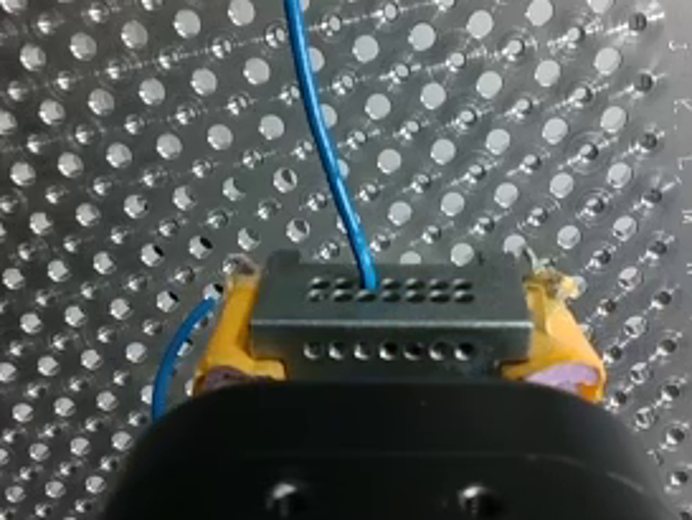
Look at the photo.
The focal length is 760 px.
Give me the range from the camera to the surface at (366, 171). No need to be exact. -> 309 millimeters.
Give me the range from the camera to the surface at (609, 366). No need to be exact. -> 322 millimeters.
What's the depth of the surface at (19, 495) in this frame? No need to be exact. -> 390 millimeters.
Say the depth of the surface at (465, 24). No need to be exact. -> 285 millimeters.
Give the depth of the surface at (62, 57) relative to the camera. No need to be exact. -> 307 millimeters.
